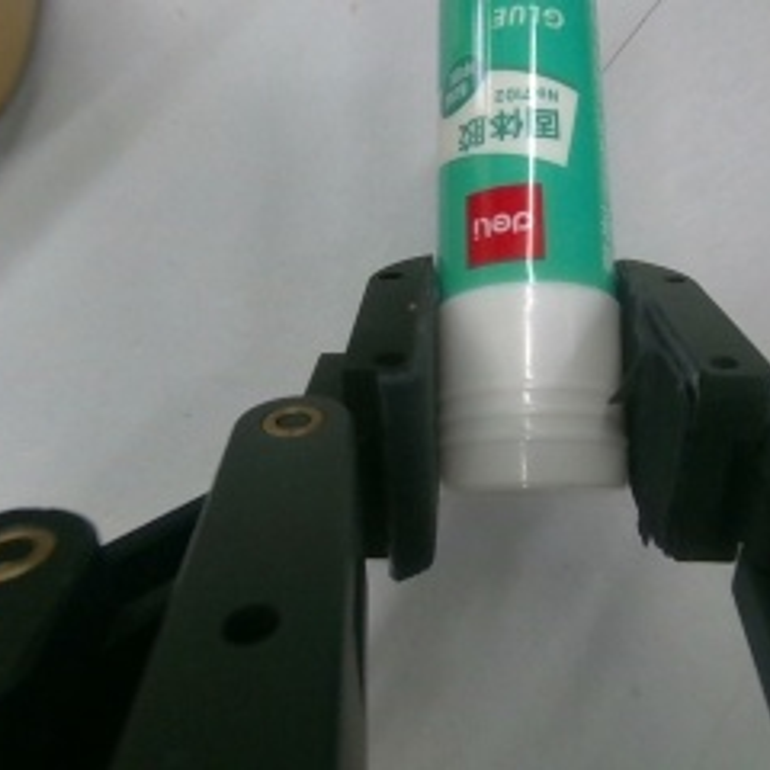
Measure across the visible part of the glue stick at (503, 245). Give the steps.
True size ~ 2.0 cm
Edge pixels: (441, 245), (607, 245)
Apparent size = 607 - 441 = 166 px
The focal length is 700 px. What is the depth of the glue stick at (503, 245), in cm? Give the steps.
Distance from the camera = focal length * true size / apparent size = 700 * 2.0 / 166 = 8.4 cm
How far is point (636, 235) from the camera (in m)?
0.148
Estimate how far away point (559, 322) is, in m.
0.080
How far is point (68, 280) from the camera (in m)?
0.137
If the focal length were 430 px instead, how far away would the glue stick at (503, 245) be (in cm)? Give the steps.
Distance from the camera = focal length * true size / apparent size = 430 * 2.0 / 166 = 5.2 cm
